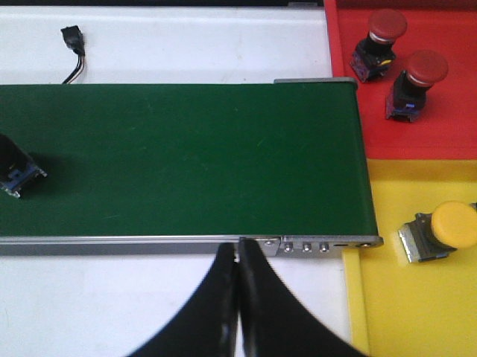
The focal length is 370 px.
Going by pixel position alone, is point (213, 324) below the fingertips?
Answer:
Yes
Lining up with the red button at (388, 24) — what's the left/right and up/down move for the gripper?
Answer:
Right 14.7 centimetres, then up 7.8 centimetres
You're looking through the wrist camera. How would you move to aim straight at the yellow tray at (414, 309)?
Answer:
Right 15.4 centimetres, then down 16.0 centimetres
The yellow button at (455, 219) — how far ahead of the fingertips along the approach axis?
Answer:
15.7 centimetres
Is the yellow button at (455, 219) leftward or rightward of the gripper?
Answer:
Right
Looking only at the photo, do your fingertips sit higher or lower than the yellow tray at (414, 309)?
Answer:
Higher
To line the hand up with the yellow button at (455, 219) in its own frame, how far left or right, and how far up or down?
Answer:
Right 16.4 centimetres, then down 6.5 centimetres
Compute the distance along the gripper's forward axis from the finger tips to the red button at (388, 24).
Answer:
29.9 centimetres
